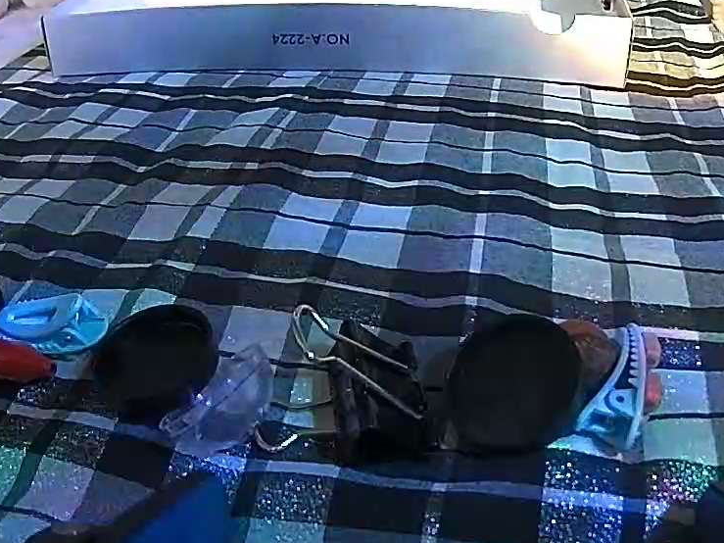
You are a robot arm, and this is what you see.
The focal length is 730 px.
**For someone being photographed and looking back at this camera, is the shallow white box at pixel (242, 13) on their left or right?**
right

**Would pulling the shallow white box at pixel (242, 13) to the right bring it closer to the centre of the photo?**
yes

